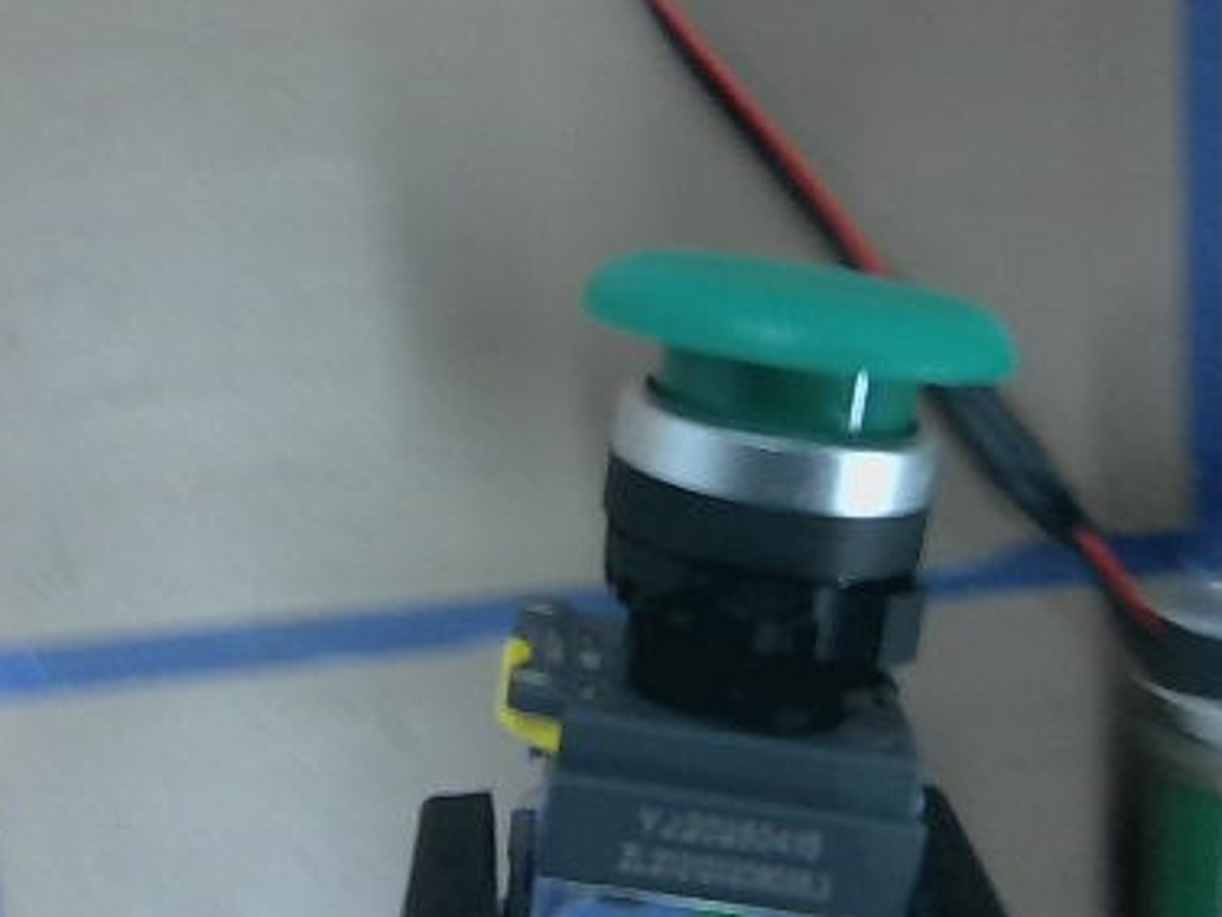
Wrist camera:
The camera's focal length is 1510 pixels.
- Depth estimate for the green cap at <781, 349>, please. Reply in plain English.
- 0.135 m, roughly.
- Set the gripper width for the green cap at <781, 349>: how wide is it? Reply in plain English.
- Looks like 0.016 m.
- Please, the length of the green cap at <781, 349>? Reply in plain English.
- About 0.036 m.
